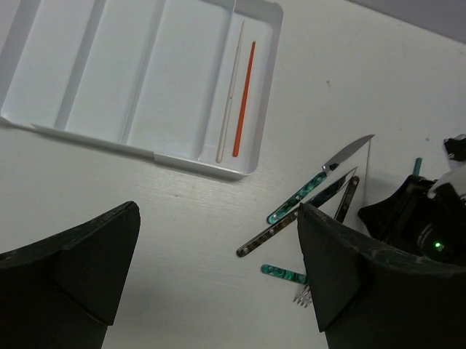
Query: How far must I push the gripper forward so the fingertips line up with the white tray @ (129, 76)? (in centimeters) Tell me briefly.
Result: Around 28.0 centimetres forward.
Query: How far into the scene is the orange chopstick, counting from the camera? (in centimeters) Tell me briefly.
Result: About 44.5 centimetres.
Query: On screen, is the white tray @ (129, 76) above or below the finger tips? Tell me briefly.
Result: The white tray @ (129, 76) appears above the finger tips in the photo.
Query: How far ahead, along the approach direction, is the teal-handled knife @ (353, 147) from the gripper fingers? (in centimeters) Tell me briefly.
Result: Around 24.8 centimetres to go.
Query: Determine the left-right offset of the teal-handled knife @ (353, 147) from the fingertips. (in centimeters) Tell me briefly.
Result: Maybe 20.6 centimetres right.
